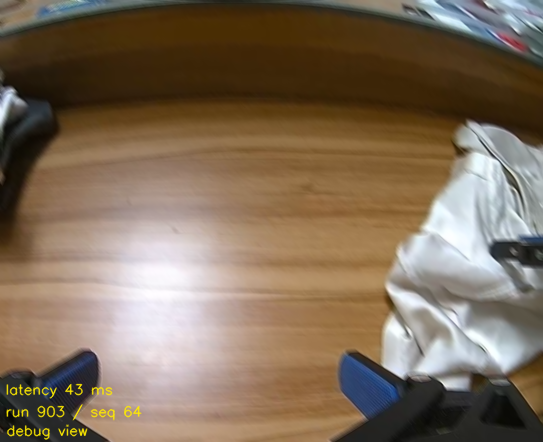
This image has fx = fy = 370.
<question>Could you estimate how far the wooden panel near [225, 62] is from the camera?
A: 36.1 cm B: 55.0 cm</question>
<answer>A</answer>
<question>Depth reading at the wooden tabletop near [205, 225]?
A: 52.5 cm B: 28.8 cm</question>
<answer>B</answer>
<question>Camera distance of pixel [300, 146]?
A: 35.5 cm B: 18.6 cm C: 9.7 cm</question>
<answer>A</answer>
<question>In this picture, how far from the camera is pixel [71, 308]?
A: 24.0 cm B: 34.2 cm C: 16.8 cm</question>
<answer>A</answer>
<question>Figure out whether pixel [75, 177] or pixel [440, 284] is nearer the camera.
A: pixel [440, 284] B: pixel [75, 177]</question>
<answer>A</answer>
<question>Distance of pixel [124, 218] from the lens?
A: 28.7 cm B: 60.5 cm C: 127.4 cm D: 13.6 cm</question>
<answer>A</answer>
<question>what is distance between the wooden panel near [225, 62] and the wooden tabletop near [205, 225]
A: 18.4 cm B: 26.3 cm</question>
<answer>A</answer>
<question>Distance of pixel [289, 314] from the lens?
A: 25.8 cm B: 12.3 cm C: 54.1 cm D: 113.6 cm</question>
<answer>A</answer>
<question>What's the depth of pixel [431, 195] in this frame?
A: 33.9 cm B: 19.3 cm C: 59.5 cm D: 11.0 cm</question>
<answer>A</answer>
